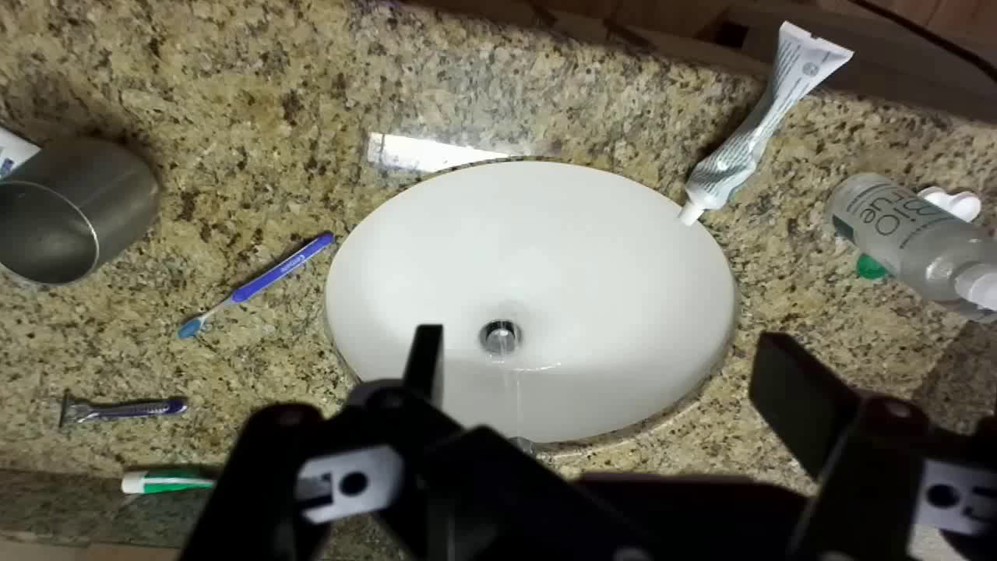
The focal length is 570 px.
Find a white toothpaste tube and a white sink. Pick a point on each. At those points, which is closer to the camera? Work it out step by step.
White toothpaste tube: at (759, 128), depth: about 44.8 cm
White sink: at (530, 234), depth: about 52.0 cm
Compare the depths: 44.8 < 52.0
Closer to the camera: white toothpaste tube
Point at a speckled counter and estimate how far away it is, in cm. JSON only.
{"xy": [257, 94], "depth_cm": 44.6}
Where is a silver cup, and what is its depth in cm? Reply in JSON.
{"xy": [125, 191], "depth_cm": 42.6}
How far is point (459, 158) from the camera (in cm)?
47.8
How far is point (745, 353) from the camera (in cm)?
60.4
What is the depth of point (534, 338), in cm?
58.3
